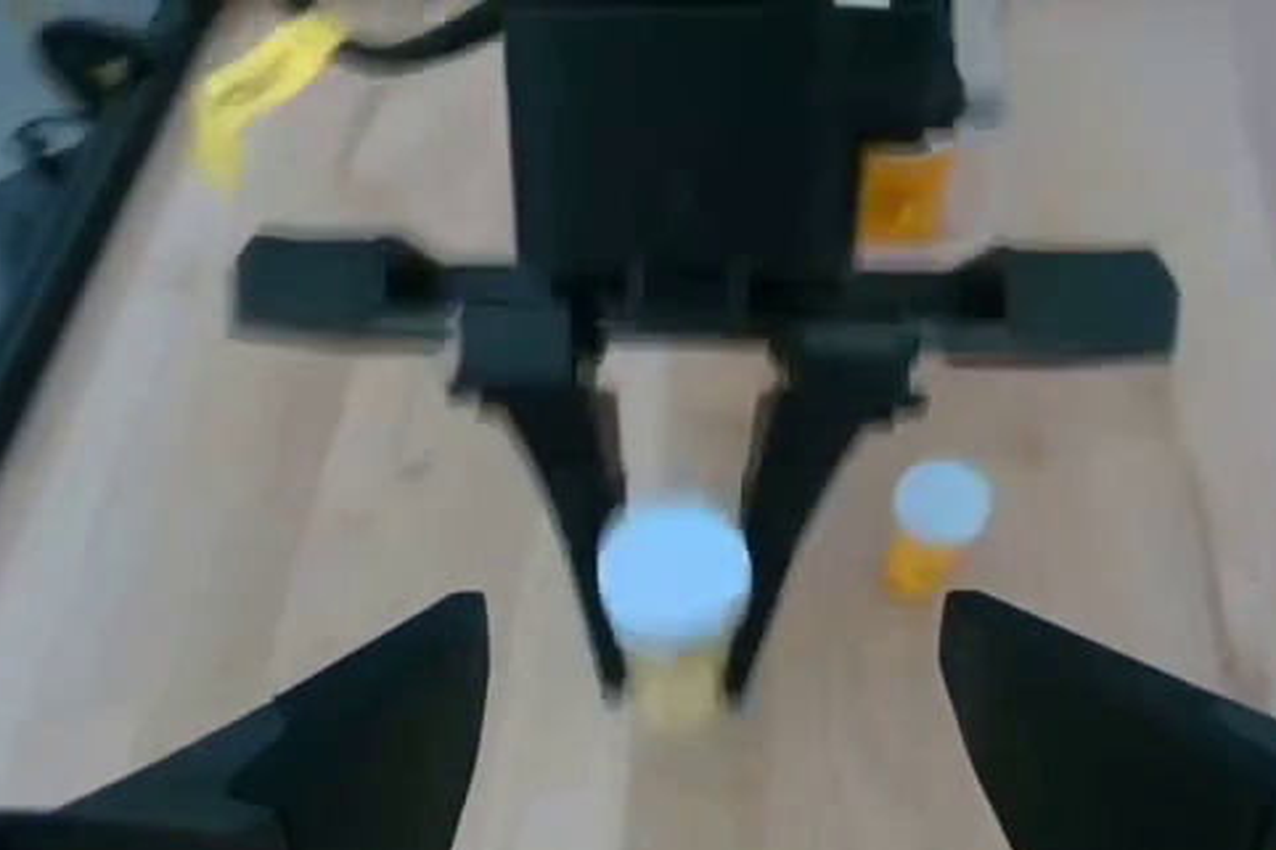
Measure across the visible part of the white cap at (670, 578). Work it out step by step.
True span ≈ 2.5 cm
Edge pixels: (599, 578), (750, 578)
Span in pixels = 750 - 599 = 151 px
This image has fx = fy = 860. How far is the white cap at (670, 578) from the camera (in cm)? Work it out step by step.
Distance from the camera = focal length · true span / span in pixels = 860 · 2.5 / 151 = 14.2 cm
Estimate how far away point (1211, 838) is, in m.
0.06
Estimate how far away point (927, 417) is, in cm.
31.7
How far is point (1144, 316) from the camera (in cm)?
15.1
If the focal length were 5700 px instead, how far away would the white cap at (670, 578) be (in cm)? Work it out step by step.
Distance from the camera = focal length · true span / span in pixels = 5700 · 2.5 / 151 = 94.4 cm
